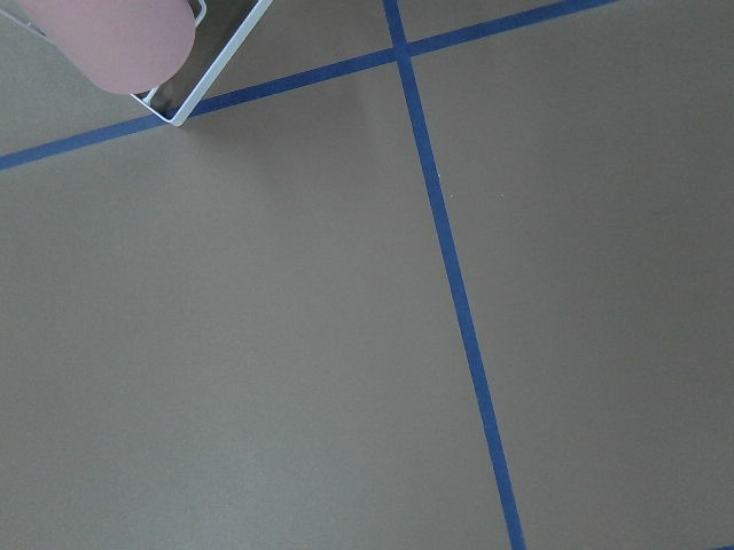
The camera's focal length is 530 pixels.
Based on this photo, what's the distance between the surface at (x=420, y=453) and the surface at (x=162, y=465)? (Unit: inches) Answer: 7.9
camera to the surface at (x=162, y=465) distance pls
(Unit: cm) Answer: 41.5
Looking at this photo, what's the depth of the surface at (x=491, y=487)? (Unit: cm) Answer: 39.5
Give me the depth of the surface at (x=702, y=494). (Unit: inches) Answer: 15.1
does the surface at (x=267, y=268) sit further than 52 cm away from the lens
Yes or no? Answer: no
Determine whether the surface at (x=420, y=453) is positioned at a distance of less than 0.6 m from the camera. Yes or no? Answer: yes
